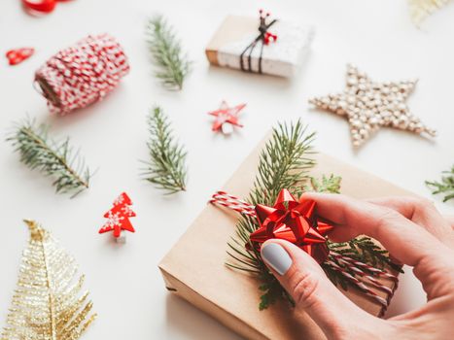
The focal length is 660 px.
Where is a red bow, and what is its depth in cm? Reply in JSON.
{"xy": [293, 225], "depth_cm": 33.3}
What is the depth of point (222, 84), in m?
0.457
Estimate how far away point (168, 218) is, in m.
0.401
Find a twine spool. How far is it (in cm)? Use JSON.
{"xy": [82, 73], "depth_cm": 42.1}
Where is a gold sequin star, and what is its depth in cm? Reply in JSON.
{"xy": [372, 106], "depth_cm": 42.1}
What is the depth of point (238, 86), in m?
0.454
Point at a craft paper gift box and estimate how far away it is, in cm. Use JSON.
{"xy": [270, 53], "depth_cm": 44.2}
